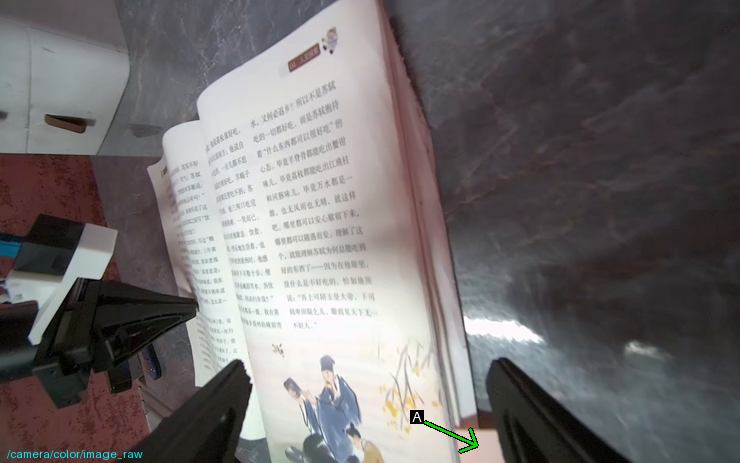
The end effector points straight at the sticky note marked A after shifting 6cm to the right and 7cm down.
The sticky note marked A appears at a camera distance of 13cm.
